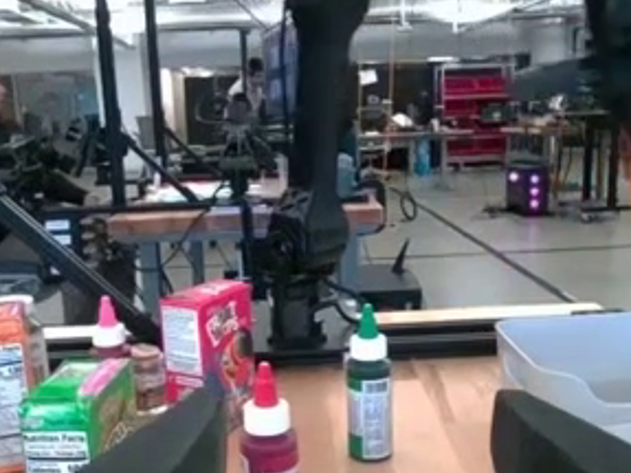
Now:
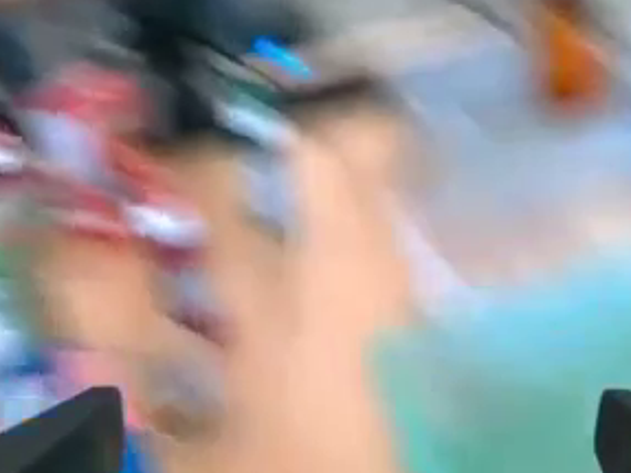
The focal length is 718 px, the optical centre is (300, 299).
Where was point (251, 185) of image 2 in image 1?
[354, 410]
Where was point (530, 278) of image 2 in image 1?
out of view
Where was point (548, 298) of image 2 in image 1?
out of view
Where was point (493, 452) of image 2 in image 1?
out of view
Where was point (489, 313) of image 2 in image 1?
out of view
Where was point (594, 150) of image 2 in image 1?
out of view
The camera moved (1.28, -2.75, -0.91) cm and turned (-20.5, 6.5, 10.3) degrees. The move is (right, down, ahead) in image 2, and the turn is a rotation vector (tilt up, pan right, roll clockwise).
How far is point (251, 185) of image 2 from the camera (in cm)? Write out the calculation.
In image 1: (354, 410)
Lens distortion: small
Corrected for the turn = (354, 410) rotated by (20.5, -6.5, -10.3) degrees = (268, 147)
Disparity in y = 147 - 185 = -38 px
Pixels from centre = 147 - 299 = -152 px
Depth = (focal length * move down - pixels from centre * move ahead) / disparity = (718 * (-2.75) - (-152) * (-0.91)) / (-38) = (-1974.5 - 138.32) / (-38) = -2112.82 / (-38) = 55.6 cm
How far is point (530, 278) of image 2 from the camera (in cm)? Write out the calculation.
In image 1: out of view, so can't triangulate
Estimated depth ~ 46.9 cm
